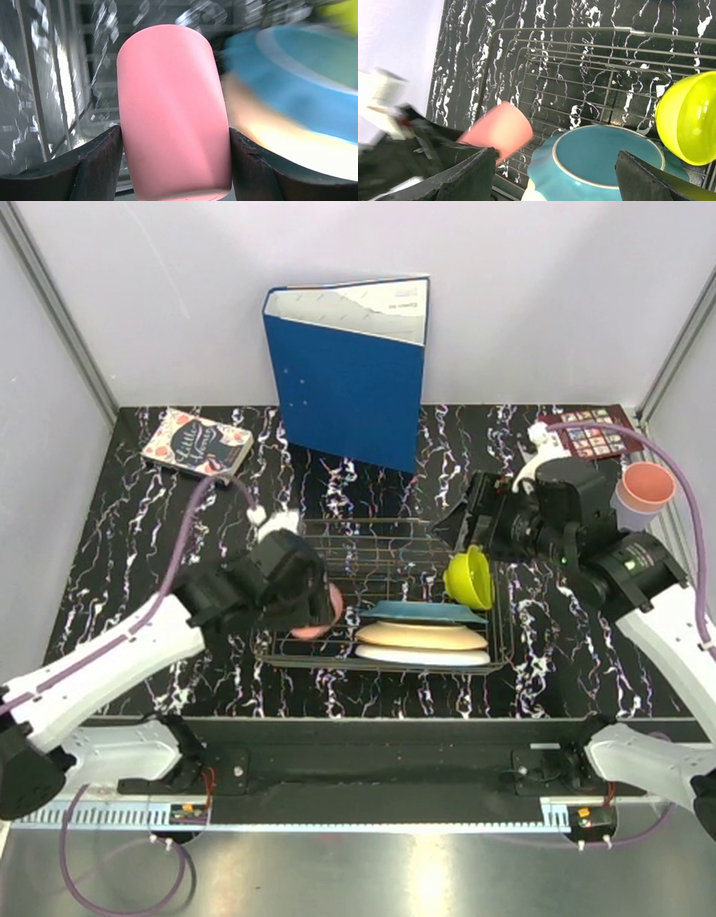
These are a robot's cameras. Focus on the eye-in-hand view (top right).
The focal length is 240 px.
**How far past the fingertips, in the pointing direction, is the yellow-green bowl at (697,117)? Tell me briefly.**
Around 0.124 m forward.

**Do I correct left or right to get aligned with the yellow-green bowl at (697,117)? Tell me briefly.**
Looks like right.

